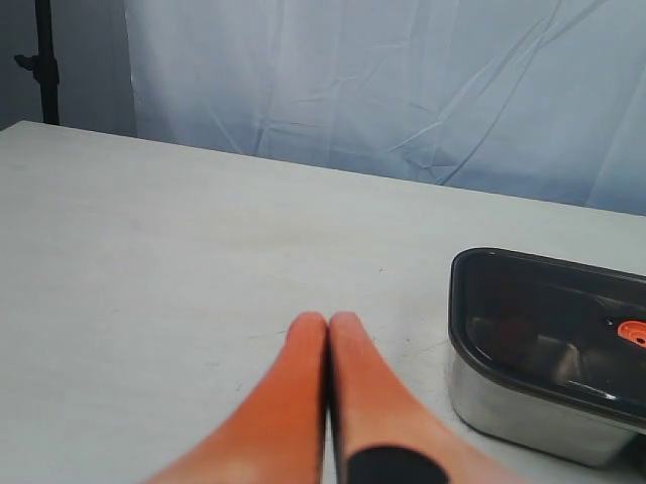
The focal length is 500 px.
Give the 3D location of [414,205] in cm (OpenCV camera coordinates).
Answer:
(12.1, -1.8, 64.4)

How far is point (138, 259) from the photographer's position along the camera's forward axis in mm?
462

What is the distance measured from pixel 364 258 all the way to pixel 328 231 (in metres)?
0.060

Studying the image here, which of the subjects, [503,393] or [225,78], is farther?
[225,78]

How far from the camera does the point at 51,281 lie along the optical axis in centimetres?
42.0

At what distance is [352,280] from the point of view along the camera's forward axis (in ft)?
1.579

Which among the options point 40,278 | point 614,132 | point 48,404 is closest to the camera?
point 48,404

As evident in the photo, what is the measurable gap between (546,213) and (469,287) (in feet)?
1.200

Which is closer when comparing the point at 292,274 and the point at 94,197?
the point at 292,274

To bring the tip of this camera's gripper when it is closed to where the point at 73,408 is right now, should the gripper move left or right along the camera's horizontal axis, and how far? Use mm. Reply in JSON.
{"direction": "left", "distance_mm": 160}

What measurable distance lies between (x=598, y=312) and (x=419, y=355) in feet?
0.453

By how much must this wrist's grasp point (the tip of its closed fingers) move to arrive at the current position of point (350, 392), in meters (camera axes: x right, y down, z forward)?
(0.003, -0.003, -0.038)

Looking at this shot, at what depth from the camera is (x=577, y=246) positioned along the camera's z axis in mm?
608

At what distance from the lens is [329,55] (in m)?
0.700

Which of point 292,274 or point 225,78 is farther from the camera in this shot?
point 225,78

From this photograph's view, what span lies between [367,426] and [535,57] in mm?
716

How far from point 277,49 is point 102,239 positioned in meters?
0.373

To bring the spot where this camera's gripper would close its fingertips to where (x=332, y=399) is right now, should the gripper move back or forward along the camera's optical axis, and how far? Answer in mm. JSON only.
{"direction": "back", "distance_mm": 18}

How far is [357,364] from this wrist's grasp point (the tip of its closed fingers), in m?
0.030

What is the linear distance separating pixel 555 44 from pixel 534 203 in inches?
8.41

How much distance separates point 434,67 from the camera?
696 mm

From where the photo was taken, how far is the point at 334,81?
28.26 inches

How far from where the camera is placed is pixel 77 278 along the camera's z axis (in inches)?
16.85

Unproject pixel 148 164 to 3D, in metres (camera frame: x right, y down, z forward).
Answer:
(-0.220, -0.070, 0.637)

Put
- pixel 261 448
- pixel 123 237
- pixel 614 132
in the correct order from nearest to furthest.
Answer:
pixel 261 448
pixel 123 237
pixel 614 132

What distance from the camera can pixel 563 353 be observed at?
0.326 metres

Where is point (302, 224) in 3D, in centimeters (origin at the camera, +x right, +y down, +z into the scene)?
(-2.2, 0.6, 56.1)
